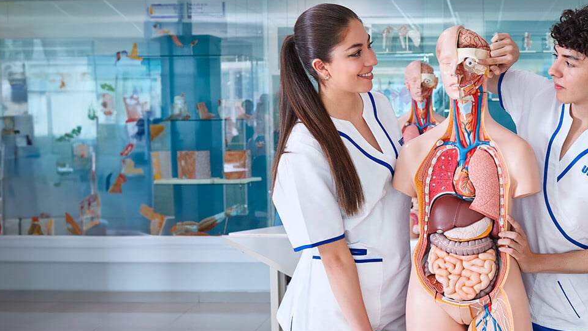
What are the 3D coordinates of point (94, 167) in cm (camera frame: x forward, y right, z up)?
(603, -181, -2)

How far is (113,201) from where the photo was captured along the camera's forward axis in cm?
600

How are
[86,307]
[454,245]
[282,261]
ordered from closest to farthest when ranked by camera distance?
[454,245] → [282,261] → [86,307]

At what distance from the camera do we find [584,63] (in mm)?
1609

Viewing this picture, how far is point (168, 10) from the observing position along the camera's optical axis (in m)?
5.81

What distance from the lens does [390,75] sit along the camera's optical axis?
5708mm

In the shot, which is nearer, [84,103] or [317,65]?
[317,65]

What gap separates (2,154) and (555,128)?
5.56 m

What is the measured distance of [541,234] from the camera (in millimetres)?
1716

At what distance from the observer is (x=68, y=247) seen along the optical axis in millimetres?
5776

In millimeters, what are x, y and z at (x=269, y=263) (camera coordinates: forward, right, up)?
(3183, -118, -473)

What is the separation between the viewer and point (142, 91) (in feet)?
19.5

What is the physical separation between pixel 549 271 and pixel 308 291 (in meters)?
0.63

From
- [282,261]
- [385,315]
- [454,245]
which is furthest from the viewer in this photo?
[282,261]

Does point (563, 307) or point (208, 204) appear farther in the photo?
point (208, 204)

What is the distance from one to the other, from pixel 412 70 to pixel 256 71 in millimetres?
2787

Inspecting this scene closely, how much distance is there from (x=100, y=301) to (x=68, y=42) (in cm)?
233

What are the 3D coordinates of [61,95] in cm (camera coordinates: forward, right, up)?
(606, -212, 63)

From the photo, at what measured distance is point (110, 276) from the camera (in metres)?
5.80

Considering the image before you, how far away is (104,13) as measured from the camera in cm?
591

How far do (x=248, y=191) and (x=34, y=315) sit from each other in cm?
201

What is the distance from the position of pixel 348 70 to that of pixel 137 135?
450cm
